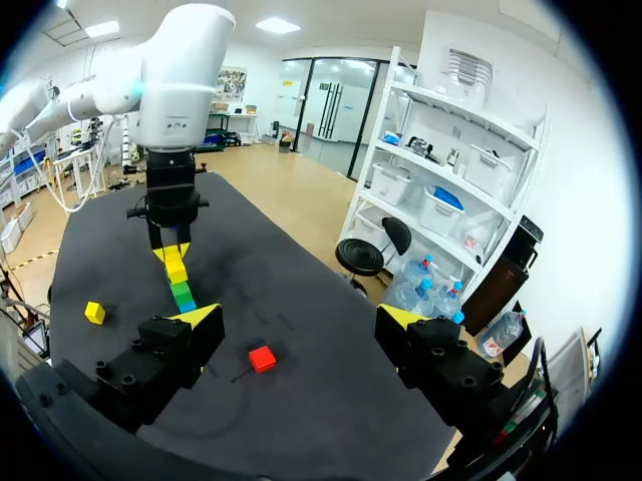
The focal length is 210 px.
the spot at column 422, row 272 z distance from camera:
115.3 cm
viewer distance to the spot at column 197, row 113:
18.8 cm
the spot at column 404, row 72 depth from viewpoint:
208.7 cm
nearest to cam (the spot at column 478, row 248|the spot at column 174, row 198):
the spot at column 174, row 198
